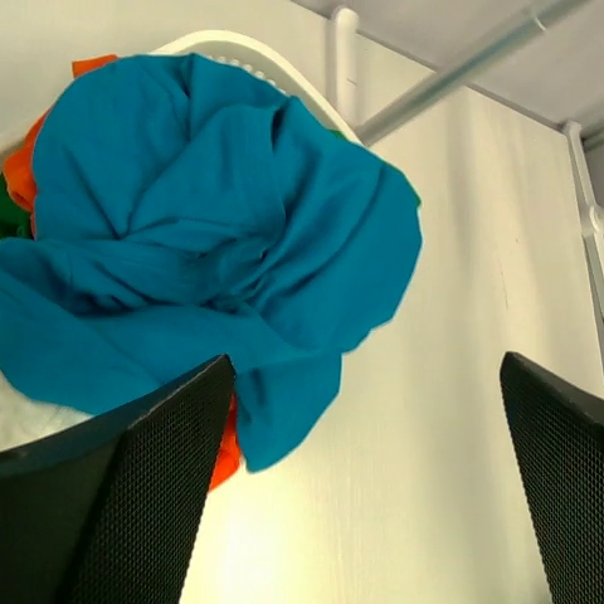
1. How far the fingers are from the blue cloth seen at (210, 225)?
Around 0.195 meters.
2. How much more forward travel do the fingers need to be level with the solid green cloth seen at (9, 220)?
Around 0.147 meters.
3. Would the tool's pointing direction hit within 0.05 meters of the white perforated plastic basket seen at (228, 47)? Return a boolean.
False
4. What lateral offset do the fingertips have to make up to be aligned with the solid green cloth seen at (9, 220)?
0.216 meters left.
